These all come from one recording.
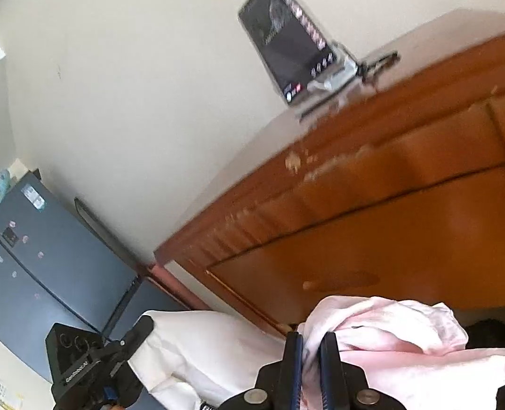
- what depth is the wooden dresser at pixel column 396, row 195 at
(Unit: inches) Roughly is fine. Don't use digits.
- seven inches
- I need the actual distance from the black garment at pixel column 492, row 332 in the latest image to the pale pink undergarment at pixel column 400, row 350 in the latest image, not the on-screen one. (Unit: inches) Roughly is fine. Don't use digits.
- nine inches
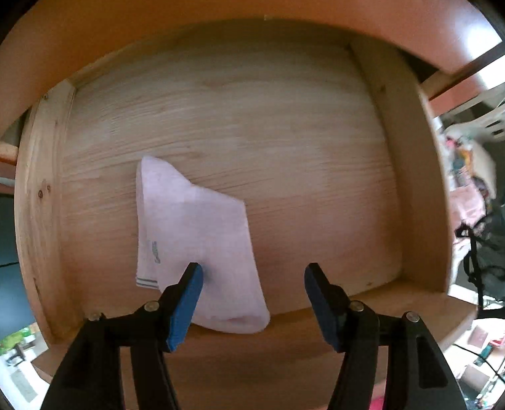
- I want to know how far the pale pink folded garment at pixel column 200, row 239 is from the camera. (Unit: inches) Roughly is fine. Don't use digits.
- five inches
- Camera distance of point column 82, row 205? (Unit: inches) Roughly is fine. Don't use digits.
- five inches
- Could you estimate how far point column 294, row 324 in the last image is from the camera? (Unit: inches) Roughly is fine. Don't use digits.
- five inches
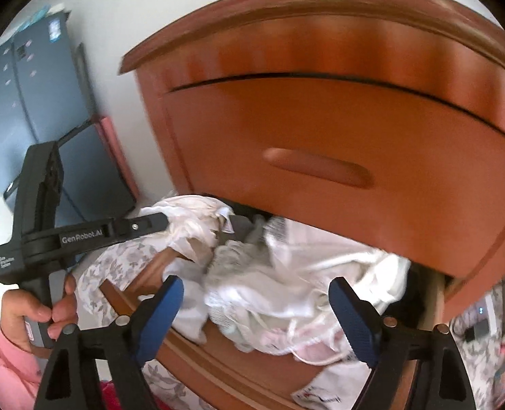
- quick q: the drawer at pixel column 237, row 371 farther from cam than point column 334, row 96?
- yes
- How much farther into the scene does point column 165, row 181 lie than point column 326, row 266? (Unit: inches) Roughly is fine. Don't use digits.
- forty-two inches
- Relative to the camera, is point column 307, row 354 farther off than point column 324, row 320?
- yes
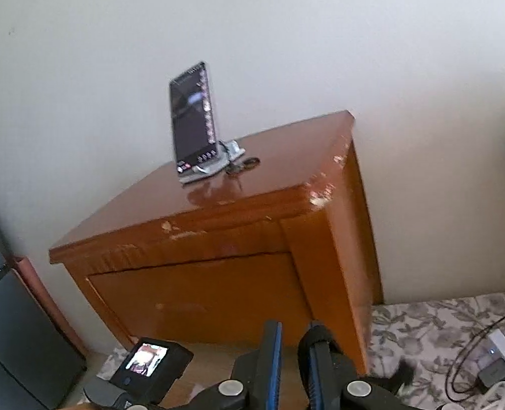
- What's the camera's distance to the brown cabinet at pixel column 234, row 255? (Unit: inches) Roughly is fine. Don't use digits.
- thirteen inches
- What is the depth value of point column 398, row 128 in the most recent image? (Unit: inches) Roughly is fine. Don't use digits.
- twenty-one inches
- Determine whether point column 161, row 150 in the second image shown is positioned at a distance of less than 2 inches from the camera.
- no
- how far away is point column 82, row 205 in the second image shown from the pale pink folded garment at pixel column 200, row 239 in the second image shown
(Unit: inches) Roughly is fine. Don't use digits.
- five inches
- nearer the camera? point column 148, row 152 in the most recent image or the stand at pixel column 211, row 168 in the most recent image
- the stand at pixel column 211, row 168 in the most recent image
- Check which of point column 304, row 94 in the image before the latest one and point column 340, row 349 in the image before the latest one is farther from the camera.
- point column 340, row 349 in the image before the latest one
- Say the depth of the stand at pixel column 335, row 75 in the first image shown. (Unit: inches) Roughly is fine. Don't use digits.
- nine inches
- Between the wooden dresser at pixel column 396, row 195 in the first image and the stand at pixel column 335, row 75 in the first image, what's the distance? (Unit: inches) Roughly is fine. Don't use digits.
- five inches
